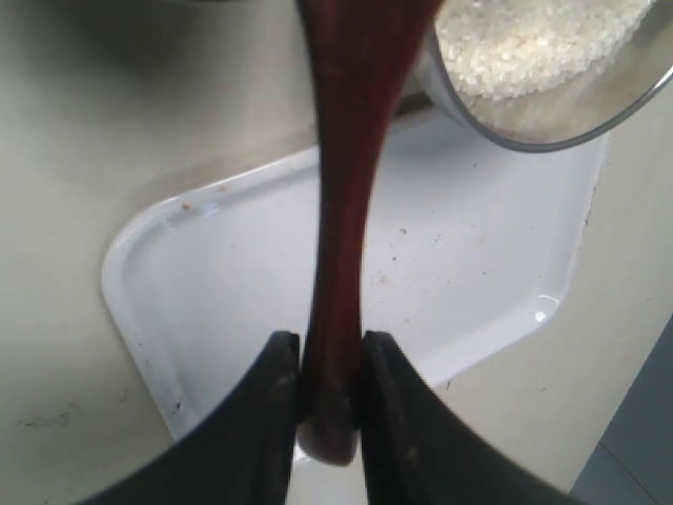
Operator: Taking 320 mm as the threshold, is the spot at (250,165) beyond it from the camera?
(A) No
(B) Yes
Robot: (A)
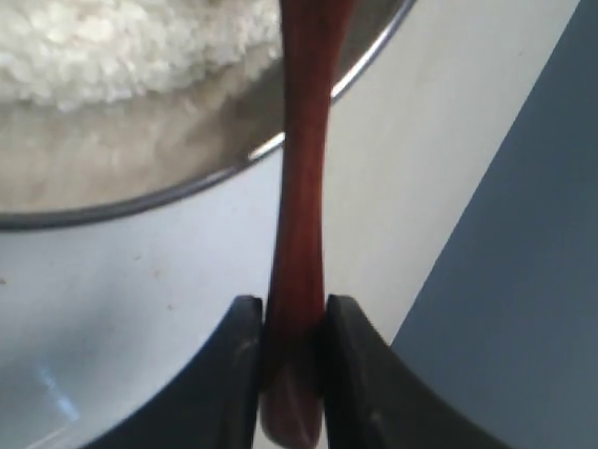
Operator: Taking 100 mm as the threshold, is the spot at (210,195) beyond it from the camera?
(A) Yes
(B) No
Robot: (A)
